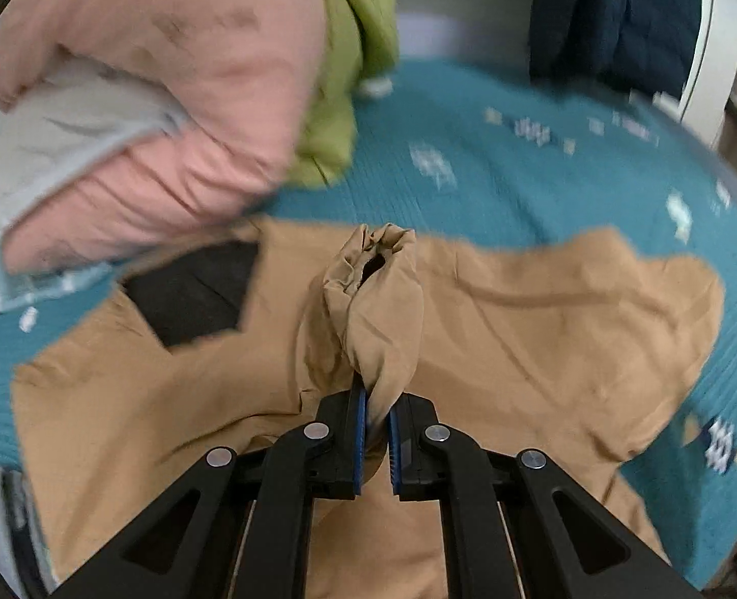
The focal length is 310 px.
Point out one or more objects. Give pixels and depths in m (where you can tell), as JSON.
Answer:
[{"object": "white pillow", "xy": [60, 137]}, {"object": "green cover", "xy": [345, 66], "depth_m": 0.298}, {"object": "dark blue jacket", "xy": [615, 20]}, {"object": "teal quilt", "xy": [503, 168], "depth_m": 0.367}, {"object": "pink duvet", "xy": [176, 87], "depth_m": 0.187}, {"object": "collar", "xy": [192, 295], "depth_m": 0.218}]

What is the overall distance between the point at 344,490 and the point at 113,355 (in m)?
0.242

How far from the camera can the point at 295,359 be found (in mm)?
197

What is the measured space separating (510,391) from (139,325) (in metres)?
0.282

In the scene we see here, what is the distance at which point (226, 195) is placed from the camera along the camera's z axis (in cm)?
24.7

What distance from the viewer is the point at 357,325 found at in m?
0.106

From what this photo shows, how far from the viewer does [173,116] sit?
210mm

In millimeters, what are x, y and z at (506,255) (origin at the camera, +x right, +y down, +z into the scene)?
(120, -38, 251)

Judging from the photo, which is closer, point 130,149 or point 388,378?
point 388,378

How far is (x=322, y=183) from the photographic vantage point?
33.8 cm

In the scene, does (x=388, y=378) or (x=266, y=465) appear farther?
(x=388, y=378)

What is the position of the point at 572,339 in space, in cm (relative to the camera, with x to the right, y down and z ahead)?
(14.5, 2.9, 18.8)

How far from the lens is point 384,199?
1.068 feet

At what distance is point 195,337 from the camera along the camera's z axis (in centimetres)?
20.4

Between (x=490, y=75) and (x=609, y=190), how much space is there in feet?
1.615

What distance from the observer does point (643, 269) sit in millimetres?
189

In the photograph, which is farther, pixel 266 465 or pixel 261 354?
pixel 261 354

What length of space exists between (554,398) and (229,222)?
308 mm
